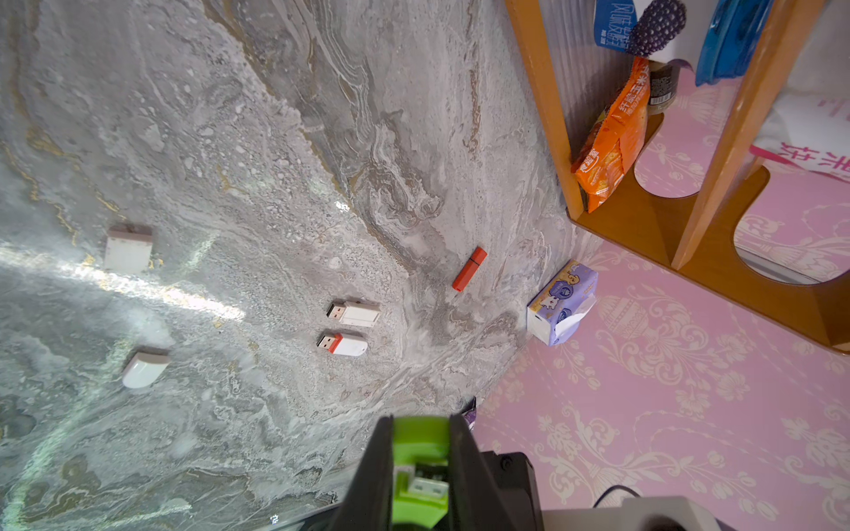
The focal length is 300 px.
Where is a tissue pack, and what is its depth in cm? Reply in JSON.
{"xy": [564, 303], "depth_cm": 53.3}
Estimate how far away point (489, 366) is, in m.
0.59
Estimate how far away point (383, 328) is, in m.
0.31
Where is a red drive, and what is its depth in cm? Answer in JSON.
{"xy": [469, 268], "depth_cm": 35.0}
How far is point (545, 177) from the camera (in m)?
0.38
